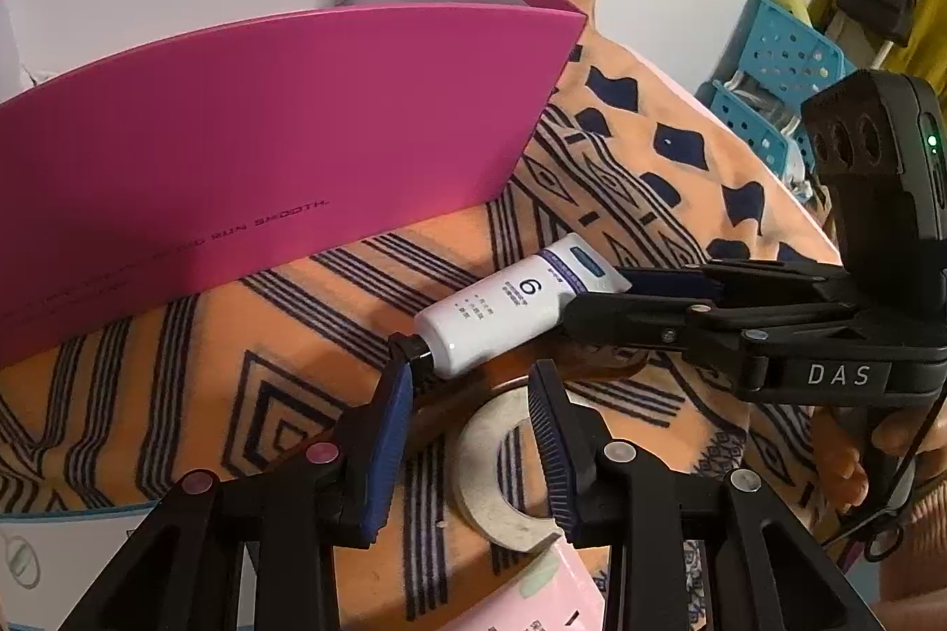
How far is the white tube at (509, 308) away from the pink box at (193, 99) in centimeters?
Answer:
Best guess: 11.5 cm.
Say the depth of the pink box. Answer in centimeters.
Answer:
I'd say 8.6 cm.
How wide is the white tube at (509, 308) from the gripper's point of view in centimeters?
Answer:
I'd estimate 2.6 cm.
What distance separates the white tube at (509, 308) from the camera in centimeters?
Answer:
Maybe 14.2 cm.
